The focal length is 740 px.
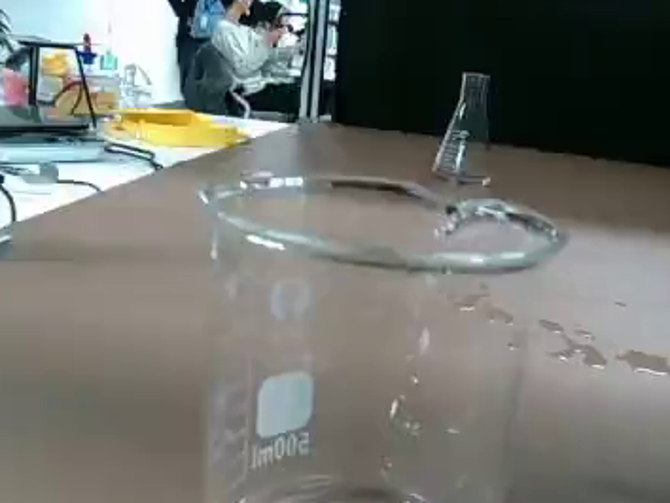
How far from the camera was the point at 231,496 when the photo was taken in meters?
0.202

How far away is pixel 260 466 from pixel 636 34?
59.74 inches

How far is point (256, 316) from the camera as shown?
0.191 metres

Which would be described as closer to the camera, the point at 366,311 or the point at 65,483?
the point at 366,311

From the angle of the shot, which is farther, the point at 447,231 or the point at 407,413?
the point at 447,231

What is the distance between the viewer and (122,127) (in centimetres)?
118.6

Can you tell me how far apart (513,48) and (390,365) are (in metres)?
1.469

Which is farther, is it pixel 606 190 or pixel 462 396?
pixel 606 190

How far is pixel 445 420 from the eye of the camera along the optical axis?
192 millimetres

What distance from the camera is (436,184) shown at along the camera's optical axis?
990mm

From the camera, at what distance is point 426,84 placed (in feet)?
5.246

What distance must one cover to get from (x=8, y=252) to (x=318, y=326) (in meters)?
0.409

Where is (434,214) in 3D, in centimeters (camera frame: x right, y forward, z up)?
(3.7, 27.6, 1.3)

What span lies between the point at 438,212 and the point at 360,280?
0.346ft

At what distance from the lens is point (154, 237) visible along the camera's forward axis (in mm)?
604

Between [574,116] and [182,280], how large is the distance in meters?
1.254

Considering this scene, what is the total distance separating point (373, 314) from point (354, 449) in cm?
3.6

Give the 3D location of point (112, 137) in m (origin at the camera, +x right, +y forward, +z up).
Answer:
(-0.328, 1.134, 0.167)

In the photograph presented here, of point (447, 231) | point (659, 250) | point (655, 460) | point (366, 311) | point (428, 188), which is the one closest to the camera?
point (366, 311)

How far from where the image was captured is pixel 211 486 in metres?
0.212

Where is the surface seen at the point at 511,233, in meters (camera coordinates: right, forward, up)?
(0.067, 0.276, 0.006)

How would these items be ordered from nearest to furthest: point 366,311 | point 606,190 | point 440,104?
point 366,311 < point 606,190 < point 440,104

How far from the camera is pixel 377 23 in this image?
1586 mm
